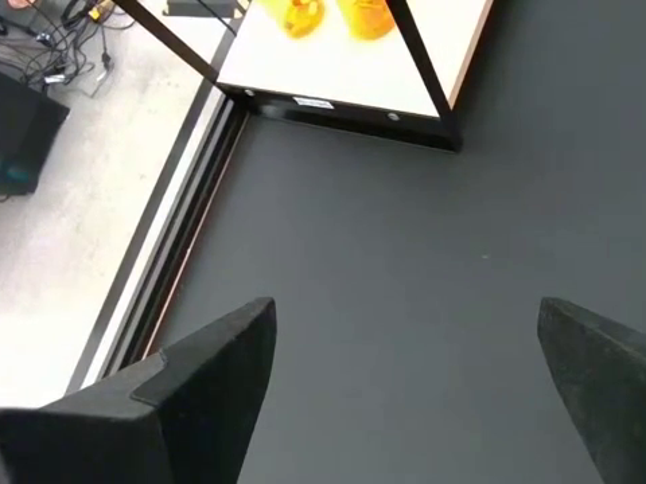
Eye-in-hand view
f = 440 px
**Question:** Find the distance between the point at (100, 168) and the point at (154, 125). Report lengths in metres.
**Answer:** The distance is about 0.321 metres.

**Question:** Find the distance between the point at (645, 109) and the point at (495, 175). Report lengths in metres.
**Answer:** The distance is about 0.095 metres.

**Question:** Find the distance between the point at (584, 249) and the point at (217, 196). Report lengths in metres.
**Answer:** The distance is about 0.290 metres.

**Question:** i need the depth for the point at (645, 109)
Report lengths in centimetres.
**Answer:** Approximately 24.6 centimetres.

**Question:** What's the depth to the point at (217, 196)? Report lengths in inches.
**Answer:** Its depth is about 15.4 inches.

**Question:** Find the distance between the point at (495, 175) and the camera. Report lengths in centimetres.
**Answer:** I'd say 28.0 centimetres.

